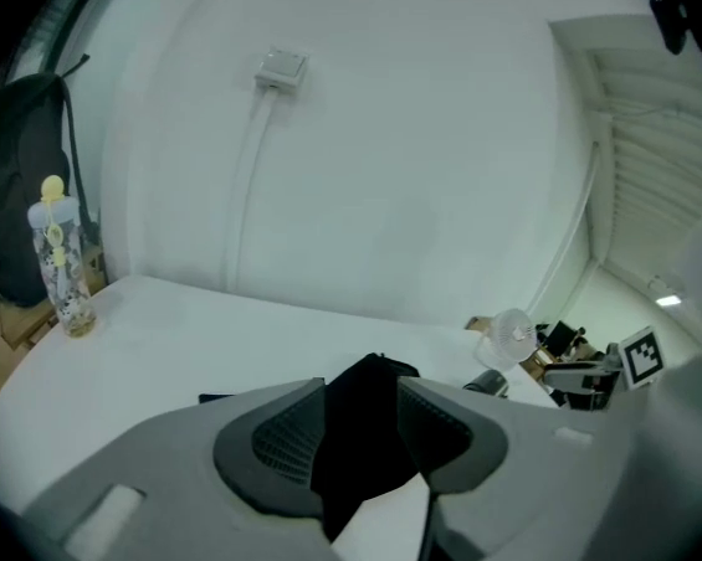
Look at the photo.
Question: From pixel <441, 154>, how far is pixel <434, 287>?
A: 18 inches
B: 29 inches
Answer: A: 18 inches

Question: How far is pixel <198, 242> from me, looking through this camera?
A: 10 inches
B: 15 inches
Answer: B: 15 inches

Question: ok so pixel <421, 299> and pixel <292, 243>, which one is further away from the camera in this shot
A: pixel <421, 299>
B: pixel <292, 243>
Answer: A: pixel <421, 299>

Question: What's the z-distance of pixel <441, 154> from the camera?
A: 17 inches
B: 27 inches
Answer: A: 17 inches

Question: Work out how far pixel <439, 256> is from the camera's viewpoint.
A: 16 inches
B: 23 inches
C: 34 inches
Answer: B: 23 inches

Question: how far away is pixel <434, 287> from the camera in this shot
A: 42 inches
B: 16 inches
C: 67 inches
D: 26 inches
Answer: D: 26 inches

